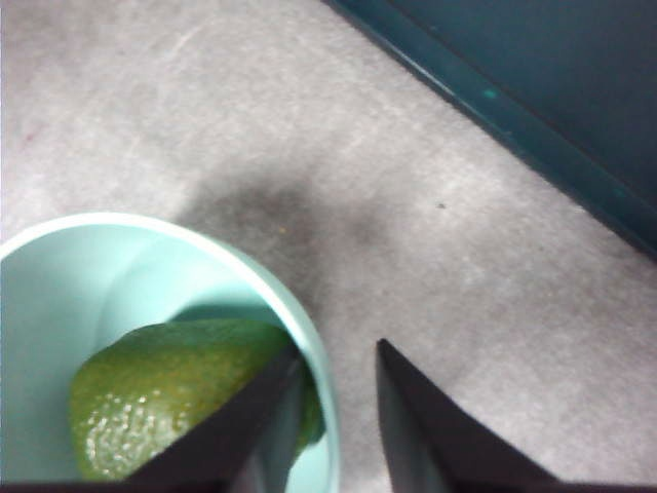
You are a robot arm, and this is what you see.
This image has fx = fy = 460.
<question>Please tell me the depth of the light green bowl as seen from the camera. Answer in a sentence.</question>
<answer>Along the camera's viewing axis, the light green bowl is 15.1 cm out.</answer>
